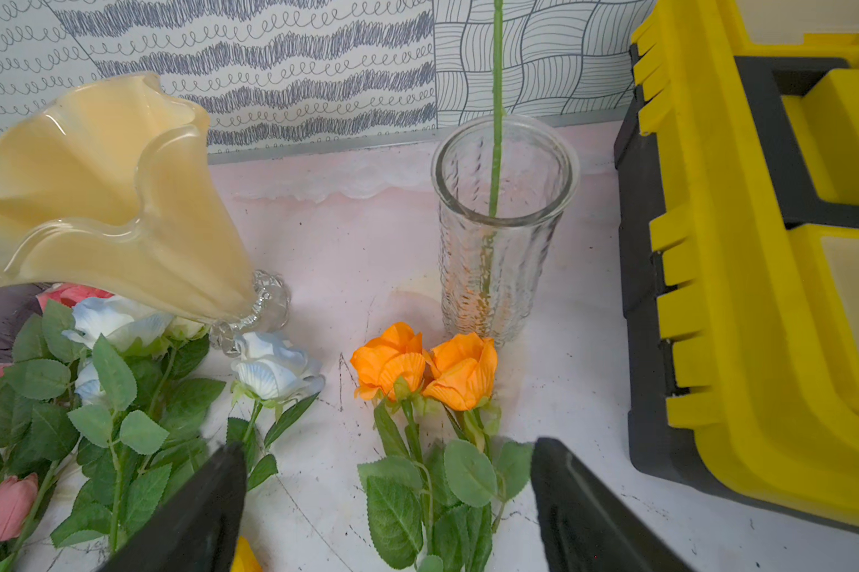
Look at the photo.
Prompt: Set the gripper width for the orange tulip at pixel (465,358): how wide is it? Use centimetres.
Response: approximately 5.1 cm

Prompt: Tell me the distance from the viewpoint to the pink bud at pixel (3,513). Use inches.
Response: approximately 12.2 in

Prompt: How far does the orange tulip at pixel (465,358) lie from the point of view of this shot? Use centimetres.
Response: approximately 30.7 cm

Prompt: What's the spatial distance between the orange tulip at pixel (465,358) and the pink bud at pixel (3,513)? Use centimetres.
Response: approximately 40.3 cm

